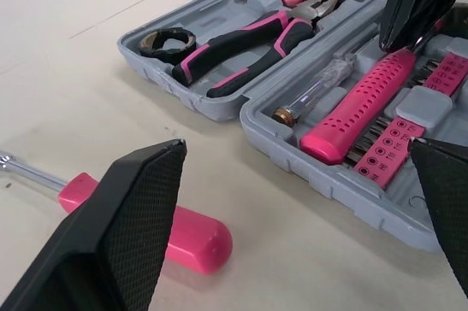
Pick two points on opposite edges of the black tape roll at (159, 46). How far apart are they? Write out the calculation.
Physical size ≈ 4.2 cm
Edges: (139, 46), (195, 46)
Apparent size = 195 − 139 = 56 px
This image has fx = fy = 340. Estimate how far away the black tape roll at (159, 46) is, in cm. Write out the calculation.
Distance from the camera = focal length × physical size / apparent size = 340 × 4.2 / 56 = 25.5 cm
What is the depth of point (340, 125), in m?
0.171
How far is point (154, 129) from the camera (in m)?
0.211
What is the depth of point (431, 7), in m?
0.199
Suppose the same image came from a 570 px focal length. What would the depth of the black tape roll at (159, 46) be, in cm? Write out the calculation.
Distance from the camera = focal length × physical size / apparent size = 570 × 4.2 / 56 = 42.8 cm
